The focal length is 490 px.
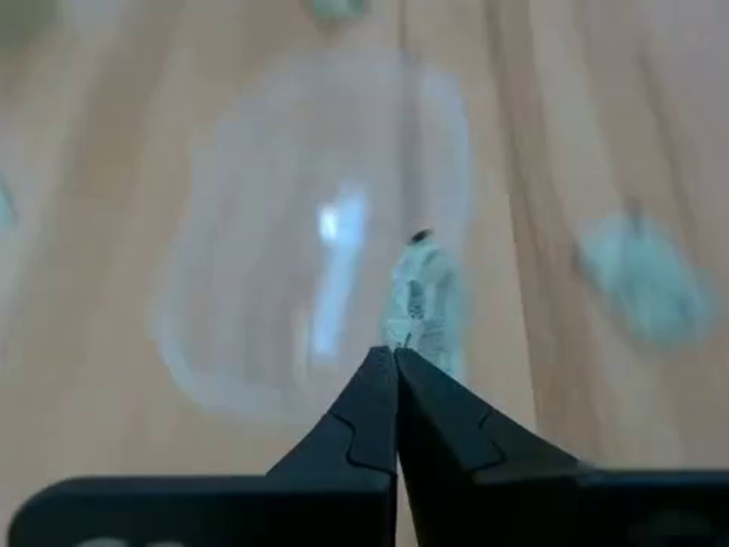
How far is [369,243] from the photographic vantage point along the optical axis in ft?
0.728

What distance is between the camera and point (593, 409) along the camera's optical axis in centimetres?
18.3

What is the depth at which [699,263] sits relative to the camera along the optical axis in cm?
20.5

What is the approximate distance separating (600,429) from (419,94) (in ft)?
0.590

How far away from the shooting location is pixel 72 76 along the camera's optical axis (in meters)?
0.296

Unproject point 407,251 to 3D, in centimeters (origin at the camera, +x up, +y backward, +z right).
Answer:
(1.0, -21.9, 1.9)

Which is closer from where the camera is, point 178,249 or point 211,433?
point 211,433

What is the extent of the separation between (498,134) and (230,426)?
0.183 m

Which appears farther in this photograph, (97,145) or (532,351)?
(97,145)

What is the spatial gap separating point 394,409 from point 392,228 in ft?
0.506

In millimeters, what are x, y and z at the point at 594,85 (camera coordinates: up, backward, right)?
(95, -253, 116)

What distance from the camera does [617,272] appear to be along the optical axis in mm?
204

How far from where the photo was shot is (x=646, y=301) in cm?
19.6

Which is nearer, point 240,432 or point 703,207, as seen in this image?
point 240,432

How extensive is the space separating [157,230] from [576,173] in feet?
0.658

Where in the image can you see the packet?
[403,338]

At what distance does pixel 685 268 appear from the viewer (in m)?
0.205

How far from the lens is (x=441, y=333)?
7.85 inches
